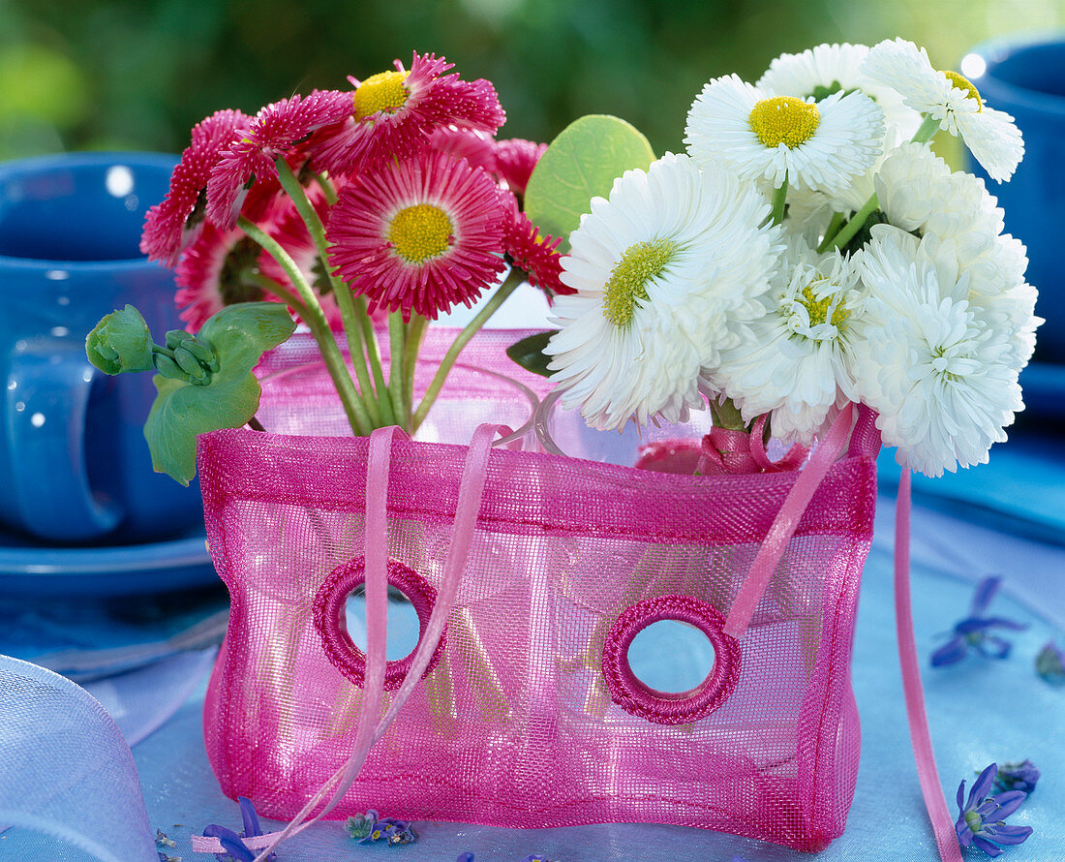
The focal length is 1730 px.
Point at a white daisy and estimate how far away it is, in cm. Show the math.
Location: (657, 291)
Opposite edges: (587, 421), (723, 171)
Size in the image = sqrt((723 - 587)**2 + (421 - 171)**2) = 285 px
True size ~ 6.1 cm
Distance from the camera = focal length * true size / size in the image = 1730 * 6.1 / 285 = 37.0 cm
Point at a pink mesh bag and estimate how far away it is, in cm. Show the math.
Location: (534, 628)
Opposite edges: (221, 574), (849, 676)
Size in the image = sqrt((849 - 221)**2 + (676 - 574)**2) = 636 px
True size ~ 14.7 cm
Distance from the camera = focal length * true size / size in the image = 1730 * 14.7 / 636 = 40.0 cm
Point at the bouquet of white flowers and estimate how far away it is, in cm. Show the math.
Location: (808, 265)
Opposite edges: (557, 304), (1018, 240)
Size in the image = sqrt((1018 - 557)**2 + (304 - 240)**2) = 465 px
True size ~ 9.9 cm
Distance from the camera = focal length * true size / size in the image = 1730 * 9.9 / 465 = 36.8 cm
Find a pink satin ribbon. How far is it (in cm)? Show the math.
Location: (786, 521)
Opposite edges: (728, 634), (848, 404)
Size in the image = sqrt((848 - 728)**2 + (634 - 404)**2) = 259 px
True size ~ 5.6 cm
Distance from the camera = focal length * true size / size in the image = 1730 * 5.6 / 259 = 37.4 cm
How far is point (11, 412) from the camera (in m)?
0.45
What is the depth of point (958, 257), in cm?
37.3
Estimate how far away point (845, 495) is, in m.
0.38
